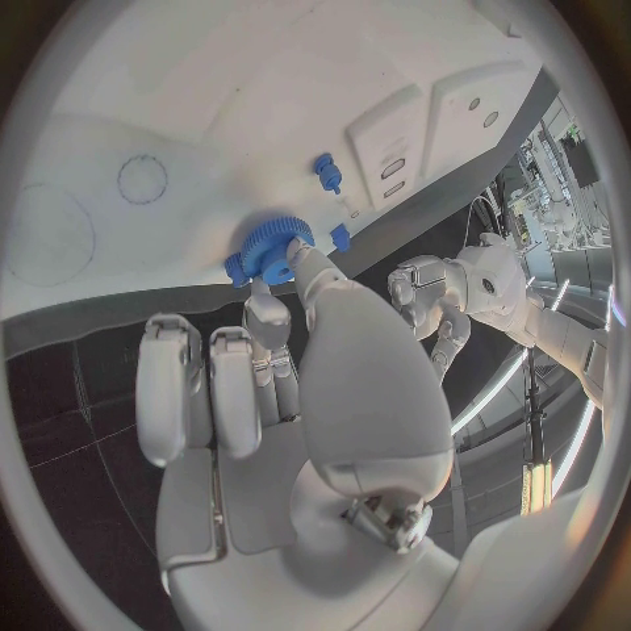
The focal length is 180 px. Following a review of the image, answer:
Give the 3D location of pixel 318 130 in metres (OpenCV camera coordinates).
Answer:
(0.005, -0.080, 0.076)

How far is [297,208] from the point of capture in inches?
5.29

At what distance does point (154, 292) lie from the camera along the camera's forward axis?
0.390 ft

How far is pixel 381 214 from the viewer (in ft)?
0.73

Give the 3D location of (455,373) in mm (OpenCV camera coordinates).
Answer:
(979, 321, 925)

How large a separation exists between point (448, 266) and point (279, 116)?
24.8 centimetres

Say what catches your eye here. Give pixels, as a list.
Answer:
- gear [270, 249]

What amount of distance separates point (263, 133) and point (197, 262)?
97 mm

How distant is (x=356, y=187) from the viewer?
0.14 m

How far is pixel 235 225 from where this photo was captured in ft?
0.38

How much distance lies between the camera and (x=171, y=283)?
12.4 cm

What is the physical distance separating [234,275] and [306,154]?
0.318 ft

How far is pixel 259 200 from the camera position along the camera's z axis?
0.11 meters

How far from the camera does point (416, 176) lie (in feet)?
0.50

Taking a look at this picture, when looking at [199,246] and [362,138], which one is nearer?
[362,138]

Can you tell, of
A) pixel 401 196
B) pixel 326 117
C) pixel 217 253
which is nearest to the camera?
pixel 326 117

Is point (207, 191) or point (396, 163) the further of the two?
point (396, 163)

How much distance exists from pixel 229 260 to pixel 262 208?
2.05 inches
